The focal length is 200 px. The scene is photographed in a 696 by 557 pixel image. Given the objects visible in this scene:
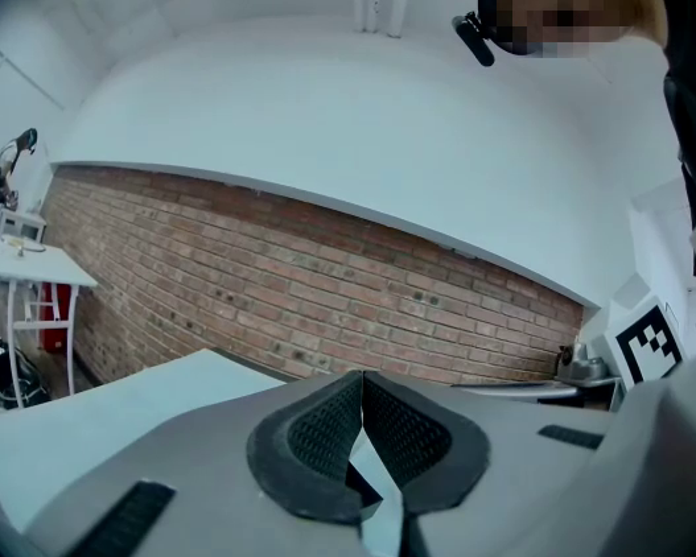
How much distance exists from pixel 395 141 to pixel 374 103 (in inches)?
9.21

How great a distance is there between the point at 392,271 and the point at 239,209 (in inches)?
27.34

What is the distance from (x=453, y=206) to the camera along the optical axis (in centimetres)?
64.4

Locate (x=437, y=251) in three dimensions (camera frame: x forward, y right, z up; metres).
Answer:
(0.769, 0.370, 0.112)

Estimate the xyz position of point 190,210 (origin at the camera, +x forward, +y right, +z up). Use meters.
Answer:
(0.776, -0.736, 0.311)

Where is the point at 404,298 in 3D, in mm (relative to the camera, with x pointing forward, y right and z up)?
(750, 220, -80)

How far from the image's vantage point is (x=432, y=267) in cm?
76.3

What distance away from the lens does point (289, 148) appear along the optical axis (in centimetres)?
65.9

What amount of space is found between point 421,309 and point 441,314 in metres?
0.089

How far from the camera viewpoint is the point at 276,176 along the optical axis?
649 millimetres

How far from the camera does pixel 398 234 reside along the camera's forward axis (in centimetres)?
77.3

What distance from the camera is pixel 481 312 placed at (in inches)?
29.36

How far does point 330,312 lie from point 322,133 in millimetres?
688

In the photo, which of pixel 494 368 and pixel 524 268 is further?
pixel 494 368

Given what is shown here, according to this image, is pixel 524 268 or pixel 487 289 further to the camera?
pixel 487 289

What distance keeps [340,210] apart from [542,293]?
1.071 meters

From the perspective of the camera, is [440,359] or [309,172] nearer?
[309,172]

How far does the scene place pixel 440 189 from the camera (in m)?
0.648

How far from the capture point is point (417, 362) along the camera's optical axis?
725mm

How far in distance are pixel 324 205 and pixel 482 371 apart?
962 mm

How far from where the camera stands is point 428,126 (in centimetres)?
67.0
